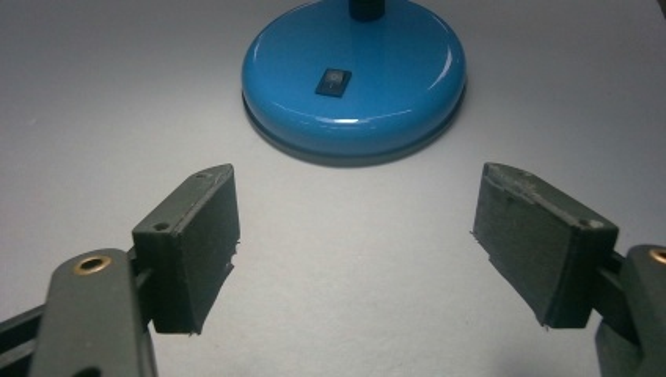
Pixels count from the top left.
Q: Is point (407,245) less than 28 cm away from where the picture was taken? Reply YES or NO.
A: YES.
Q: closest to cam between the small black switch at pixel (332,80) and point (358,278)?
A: Point (358,278).
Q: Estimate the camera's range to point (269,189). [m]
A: Approximately 0.185 m.
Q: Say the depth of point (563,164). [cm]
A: Approximately 18.1 cm.
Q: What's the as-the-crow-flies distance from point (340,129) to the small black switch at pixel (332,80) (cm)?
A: Approximately 3.2 cm.
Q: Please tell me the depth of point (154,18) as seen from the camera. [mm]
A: Approximately 296 mm.
